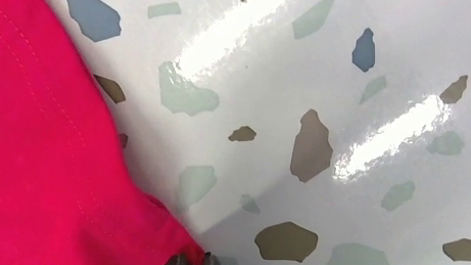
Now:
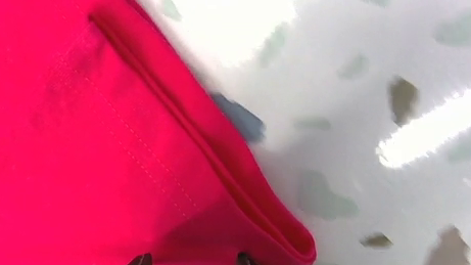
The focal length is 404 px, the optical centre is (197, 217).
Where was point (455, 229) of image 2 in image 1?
[314, 113]
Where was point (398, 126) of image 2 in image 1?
[243, 2]
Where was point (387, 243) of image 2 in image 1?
[253, 135]
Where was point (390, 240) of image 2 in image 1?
[255, 132]
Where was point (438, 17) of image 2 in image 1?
out of view
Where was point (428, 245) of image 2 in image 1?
[291, 132]
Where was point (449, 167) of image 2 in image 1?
[297, 43]
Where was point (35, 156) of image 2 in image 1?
out of view
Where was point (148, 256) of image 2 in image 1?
moved
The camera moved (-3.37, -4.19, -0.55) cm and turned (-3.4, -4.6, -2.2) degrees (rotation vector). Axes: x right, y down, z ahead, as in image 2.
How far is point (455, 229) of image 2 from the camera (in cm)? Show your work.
In image 1: (314, 113)
Lens distortion: small
Without the rotation = (314, 113) rotated by (3.4, 4.6, 2.2) degrees = (357, 89)
Disparity in y = 89 − 229 = -140 px
Pixels from centre = 89 − 217 = -128 px
Depth = (focal length × move down − pixels from centre × move ahead) ÷ disparity = (404 × (-4.19) − (-128) × (-0.55)) ÷ (-140) = (-1692.76 − 70.4) ÷ (-140) = -1763.16 ÷ (-140) = 12.6 cm
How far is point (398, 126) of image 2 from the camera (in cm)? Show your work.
In image 1: (243, 2)
Lens distortion: small
Without the rotation = (243, 2) rotated by (3.4, 4.6, 2.2) degrees = (288, -30)
Disparity in y = -30 − 126 = -156 px
Pixels from centre = -30 − 217 = -247 px
Depth = (focal length × move down − pixels from centre × move ahead) ÷ disparity = (404 × (-4.19) − (-247) × (-0.55)) ÷ (-156) = (-1692.76 − 135.85) ÷ (-156) = -1828.61 ÷ (-156) = 11.7 cm
